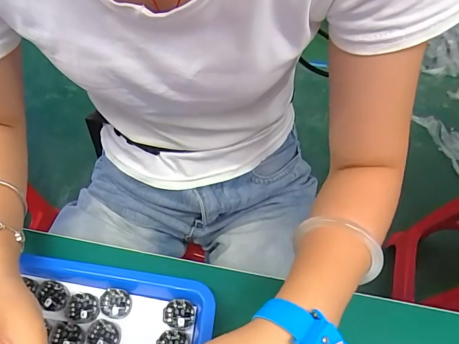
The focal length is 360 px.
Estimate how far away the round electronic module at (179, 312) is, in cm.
32.9
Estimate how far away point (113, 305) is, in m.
0.333
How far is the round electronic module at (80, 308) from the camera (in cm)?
33.1
